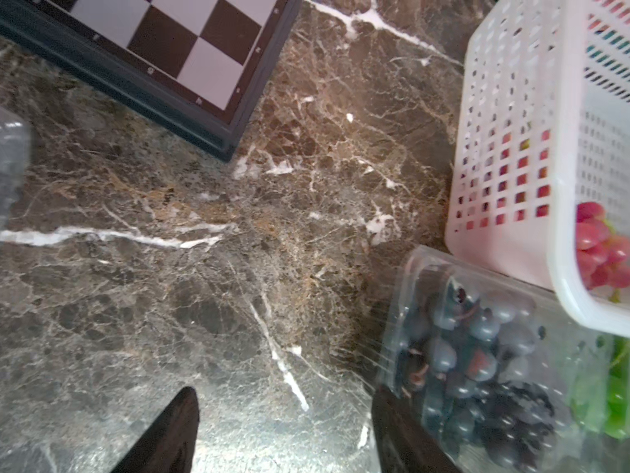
Query: If the camera swivels sideways, in which direction, right or left, does the container at x=550, y=403 get centred before it is lost?
Result: Right
Query: If I push the white basket at x=572, y=128 from its right side, will it move away from the centre or toward the centre of the photo?
Result: Toward the centre
Query: Assuming x increases rightward, does the white basket at x=572, y=128 have a larger x-coordinate than the image's centre pixel?
Result: Yes
